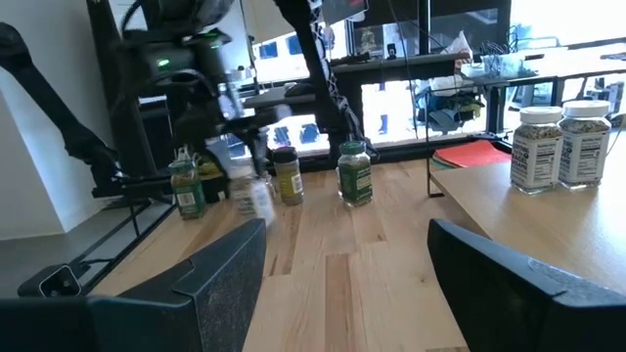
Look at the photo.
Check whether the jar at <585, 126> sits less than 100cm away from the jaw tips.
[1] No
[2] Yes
2
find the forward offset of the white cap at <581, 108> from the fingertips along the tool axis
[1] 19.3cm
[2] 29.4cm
2
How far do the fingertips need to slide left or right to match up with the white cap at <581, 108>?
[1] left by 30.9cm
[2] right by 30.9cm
2
